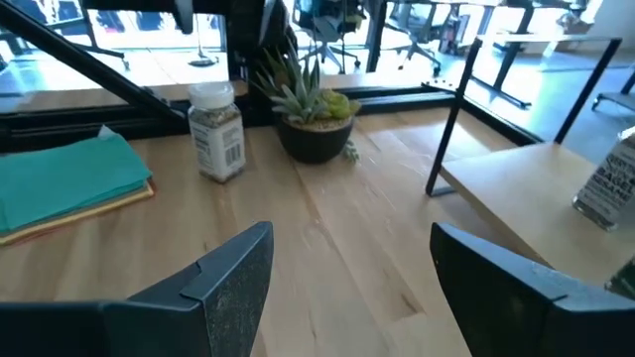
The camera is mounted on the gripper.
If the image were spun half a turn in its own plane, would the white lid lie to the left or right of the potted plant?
right
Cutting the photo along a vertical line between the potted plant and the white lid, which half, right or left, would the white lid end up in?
left
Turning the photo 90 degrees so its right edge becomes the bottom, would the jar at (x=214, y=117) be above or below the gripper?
above
